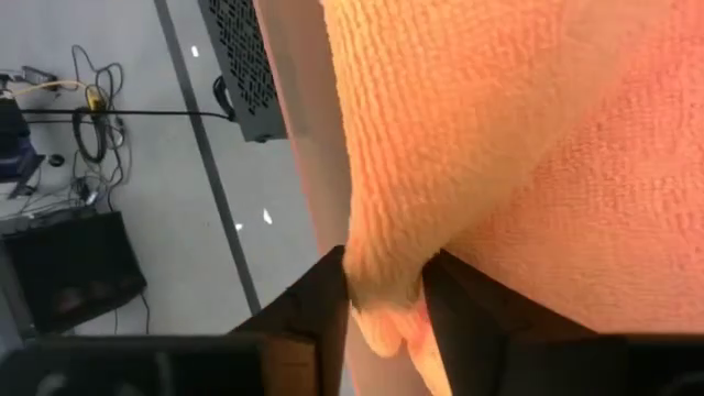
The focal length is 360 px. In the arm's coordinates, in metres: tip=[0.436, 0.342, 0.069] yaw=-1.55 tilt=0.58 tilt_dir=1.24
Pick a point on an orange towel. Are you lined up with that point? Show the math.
Orange towel: pixel (384, 288)
Where the gripper would land: (387, 264)
Gap right in the image ≈ 0.007 m
Gap up in the image ≈ -0.001 m
Image right, in the arm's axes = (cos(yaw), sin(yaw)) = (cos(-1.55), sin(-1.55)) = (0.021, -1.000)
Image up, in the arm's axes = (-sin(yaw), cos(yaw)) = (1.000, 0.021)
Move = gap right * image right + gap up * image up = 0.007 * (0.021, -1.000) + (-0.001) * (1.000, 0.021) = (-0.001, -0.007) m
Goal = tip + move = (0.436, 0.342) + (-0.001, -0.007) = (0.435, 0.335) m
Length of the move = sqrt((-0.001)^2 + (-0.007)^2) = 0.007 m
Lined up (within 0.02 m)? 0.007 < 0.02, so yes
